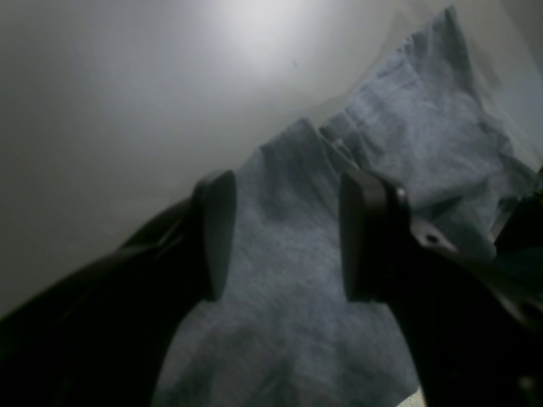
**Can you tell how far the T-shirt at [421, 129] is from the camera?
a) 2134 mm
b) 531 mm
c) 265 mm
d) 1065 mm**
c

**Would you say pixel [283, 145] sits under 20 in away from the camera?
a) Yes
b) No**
a

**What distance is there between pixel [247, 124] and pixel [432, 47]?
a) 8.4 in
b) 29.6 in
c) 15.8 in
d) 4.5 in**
a

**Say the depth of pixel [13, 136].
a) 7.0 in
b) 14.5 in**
a

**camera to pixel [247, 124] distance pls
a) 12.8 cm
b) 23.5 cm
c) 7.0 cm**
b

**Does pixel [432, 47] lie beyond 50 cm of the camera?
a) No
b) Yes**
a

